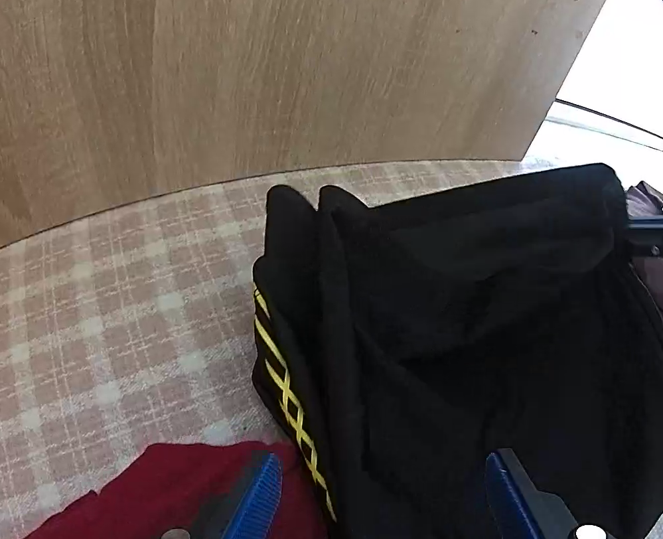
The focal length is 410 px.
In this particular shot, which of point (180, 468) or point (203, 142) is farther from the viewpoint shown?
point (203, 142)

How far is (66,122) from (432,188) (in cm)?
28.0

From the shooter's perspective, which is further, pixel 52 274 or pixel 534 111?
pixel 534 111

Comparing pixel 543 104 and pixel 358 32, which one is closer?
pixel 358 32

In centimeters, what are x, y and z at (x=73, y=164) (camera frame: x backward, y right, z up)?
(-21.0, -15.9, 7.2)

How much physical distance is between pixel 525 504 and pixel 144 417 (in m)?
0.176

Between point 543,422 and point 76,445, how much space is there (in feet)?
0.878

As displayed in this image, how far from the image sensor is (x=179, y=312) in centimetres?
21.7

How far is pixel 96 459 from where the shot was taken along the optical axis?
0.523 ft

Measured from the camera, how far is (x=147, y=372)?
19.3 centimetres

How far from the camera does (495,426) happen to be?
0.207m

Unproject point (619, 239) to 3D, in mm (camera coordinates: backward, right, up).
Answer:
(-204, 173, 27)

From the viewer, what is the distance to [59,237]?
0.225 m

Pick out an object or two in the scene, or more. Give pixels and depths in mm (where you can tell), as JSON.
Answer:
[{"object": "wooden panel", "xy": [231, 51], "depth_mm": 214}, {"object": "checked pink cloth", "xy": [78, 330], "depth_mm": 196}, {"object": "red garment", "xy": [158, 509]}]

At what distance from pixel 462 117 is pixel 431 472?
0.964ft

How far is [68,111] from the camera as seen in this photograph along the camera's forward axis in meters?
0.187

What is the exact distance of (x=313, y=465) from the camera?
142 millimetres

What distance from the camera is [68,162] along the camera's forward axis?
0.207m
